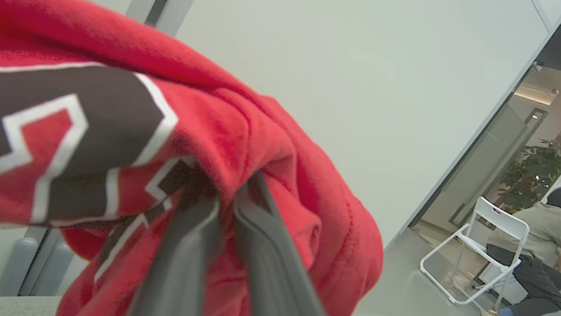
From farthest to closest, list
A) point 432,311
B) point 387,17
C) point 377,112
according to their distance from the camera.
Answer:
point 432,311
point 377,112
point 387,17

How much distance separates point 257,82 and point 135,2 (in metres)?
0.270

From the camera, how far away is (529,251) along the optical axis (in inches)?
108.90

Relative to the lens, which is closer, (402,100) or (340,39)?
(340,39)

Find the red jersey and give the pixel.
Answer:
(46,120)

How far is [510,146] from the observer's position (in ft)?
13.750

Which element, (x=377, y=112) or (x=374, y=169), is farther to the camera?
(x=374, y=169)

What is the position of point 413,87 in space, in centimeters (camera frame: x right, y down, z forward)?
(32.2, -17.5, 91.0)

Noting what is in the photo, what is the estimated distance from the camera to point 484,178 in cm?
428.8

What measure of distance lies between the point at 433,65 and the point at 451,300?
2.670 metres

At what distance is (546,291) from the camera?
2634mm

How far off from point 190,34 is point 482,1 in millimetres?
715

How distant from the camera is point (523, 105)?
414.6 cm

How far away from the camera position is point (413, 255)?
3539 millimetres

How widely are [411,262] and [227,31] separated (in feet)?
10.567

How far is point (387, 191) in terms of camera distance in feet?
3.582

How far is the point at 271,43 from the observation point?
2.136 ft

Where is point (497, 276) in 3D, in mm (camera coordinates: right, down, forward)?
(1561, 855, 2866)
